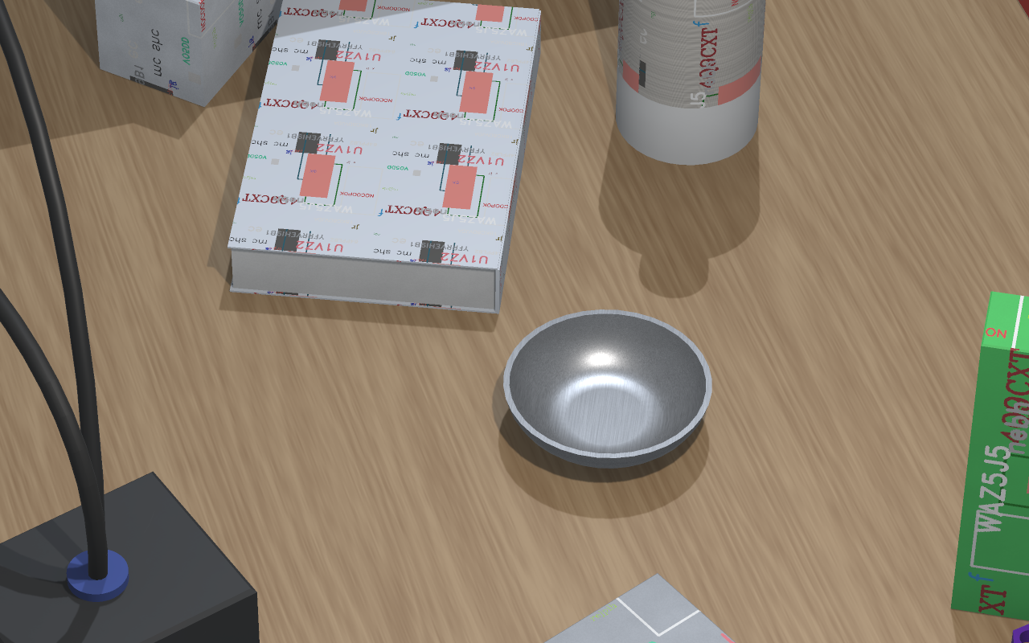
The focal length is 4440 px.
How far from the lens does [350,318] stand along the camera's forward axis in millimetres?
2254

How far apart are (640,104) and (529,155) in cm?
6.7

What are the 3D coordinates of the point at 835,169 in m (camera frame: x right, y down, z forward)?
(0.169, -0.080, 2.337)

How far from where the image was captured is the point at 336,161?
2.291 metres

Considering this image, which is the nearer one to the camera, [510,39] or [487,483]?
[487,483]

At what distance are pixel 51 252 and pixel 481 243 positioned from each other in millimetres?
225

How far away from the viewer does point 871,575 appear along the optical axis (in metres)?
2.132

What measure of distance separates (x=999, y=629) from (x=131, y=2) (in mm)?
583

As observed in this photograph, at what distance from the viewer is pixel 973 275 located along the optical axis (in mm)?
2280

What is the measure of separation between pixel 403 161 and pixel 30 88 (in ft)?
1.273

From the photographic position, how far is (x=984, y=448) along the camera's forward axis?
6.682 feet

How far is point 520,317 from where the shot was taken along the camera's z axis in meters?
2.255

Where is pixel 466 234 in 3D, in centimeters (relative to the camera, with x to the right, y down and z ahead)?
(-2.4, -4.4, 225.3)

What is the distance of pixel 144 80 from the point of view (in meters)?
2.376

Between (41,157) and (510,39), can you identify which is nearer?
(41,157)

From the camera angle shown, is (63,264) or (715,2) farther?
(715,2)

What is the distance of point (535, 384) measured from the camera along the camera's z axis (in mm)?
2207
